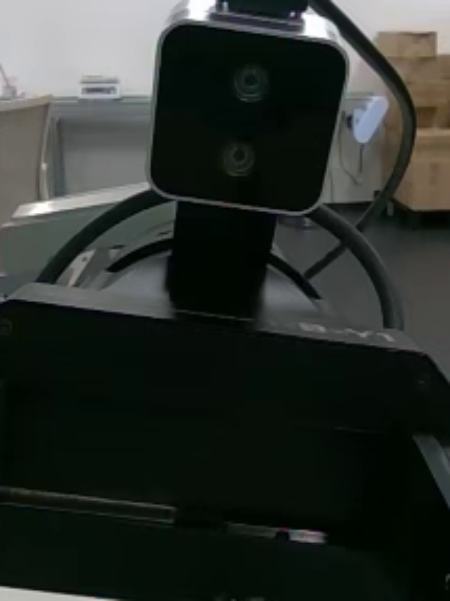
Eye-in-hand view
Input: Guess how far the spot at x=1, y=338 is from the lens. Report lengths in m. Format: JSON
Output: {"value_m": 0.15}
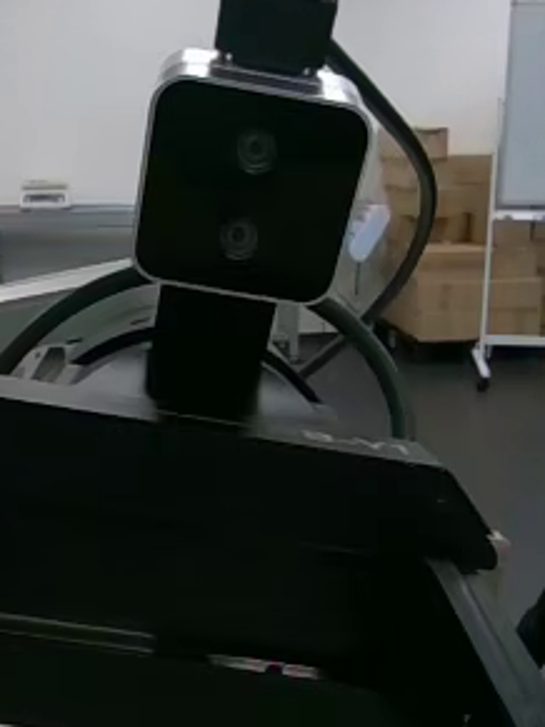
Input: Guess how far the spot at x=373, y=51 is from the lens. Report lengths in m. Format: JSON
Output: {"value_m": 5.12}
